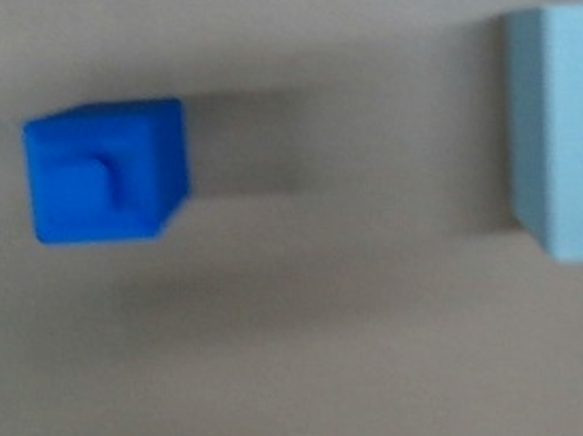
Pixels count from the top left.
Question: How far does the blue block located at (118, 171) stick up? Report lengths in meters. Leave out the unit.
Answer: 0.071

